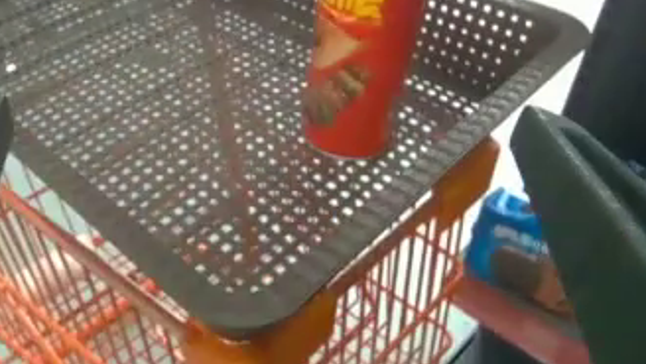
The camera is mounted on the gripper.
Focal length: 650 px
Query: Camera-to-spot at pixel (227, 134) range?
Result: That's 47.3 cm.
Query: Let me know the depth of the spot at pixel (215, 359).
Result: The depth is 32.8 cm.
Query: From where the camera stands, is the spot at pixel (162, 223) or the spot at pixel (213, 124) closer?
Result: Pretty sure it's the spot at pixel (162, 223).
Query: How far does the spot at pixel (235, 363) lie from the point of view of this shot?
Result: 33.0 cm from the camera.
